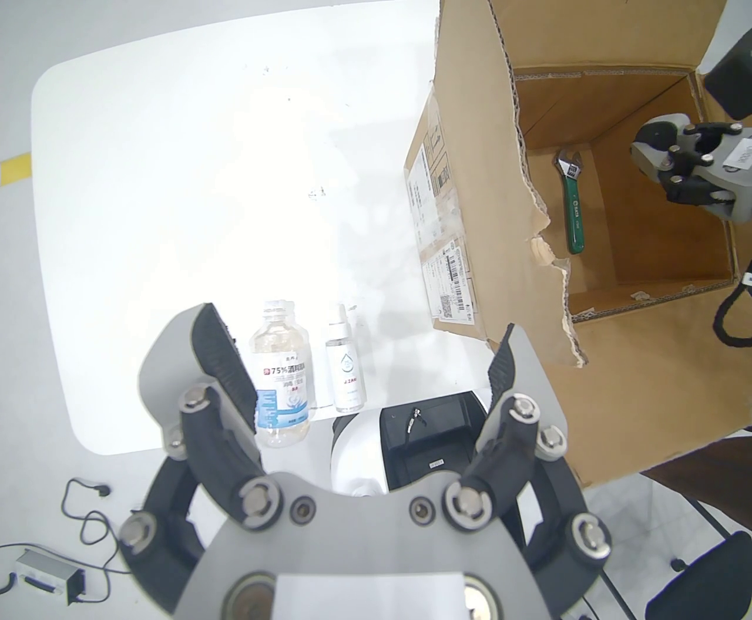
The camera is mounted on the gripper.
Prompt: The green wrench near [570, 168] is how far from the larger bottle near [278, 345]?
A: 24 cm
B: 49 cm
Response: B

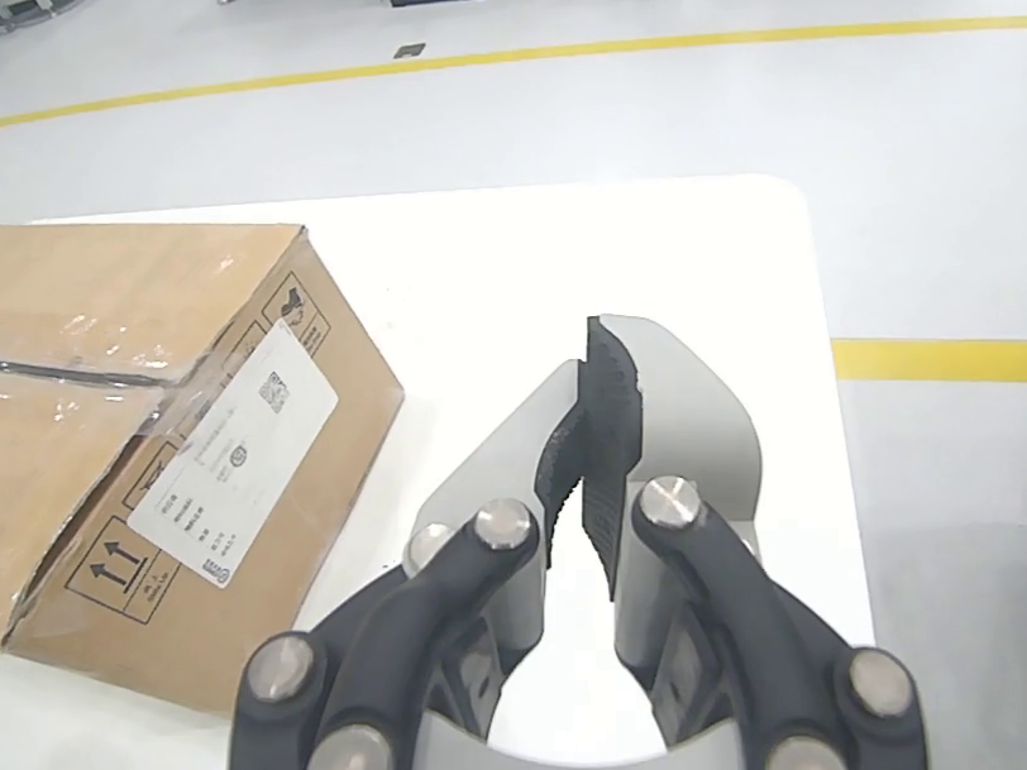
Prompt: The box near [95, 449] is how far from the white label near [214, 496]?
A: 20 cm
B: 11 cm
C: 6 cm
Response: C

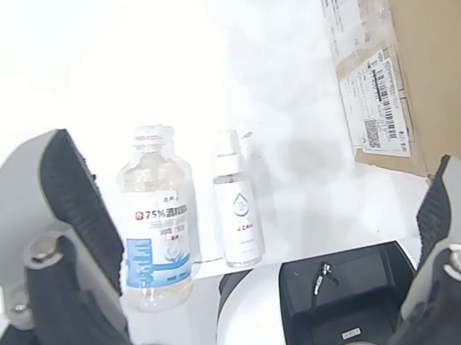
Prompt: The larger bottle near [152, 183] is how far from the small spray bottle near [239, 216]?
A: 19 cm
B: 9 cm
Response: B

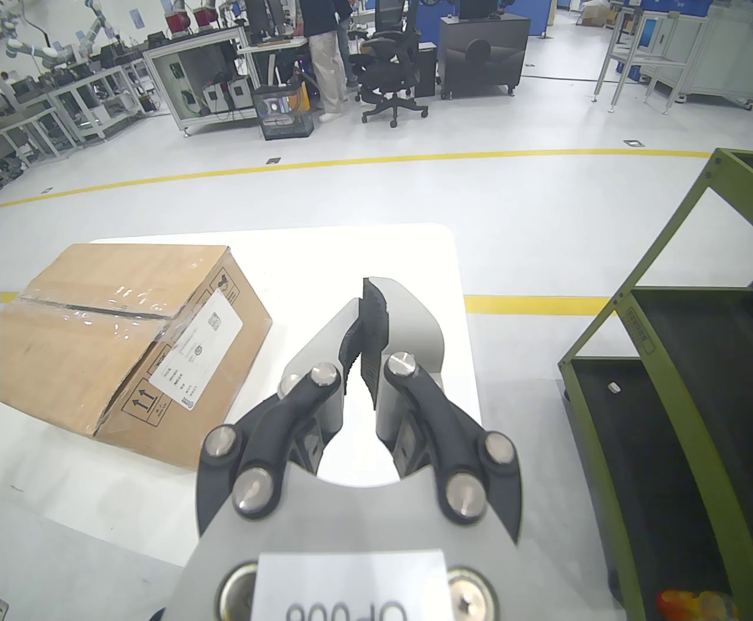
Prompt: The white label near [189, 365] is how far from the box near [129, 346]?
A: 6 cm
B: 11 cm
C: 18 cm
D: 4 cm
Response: A

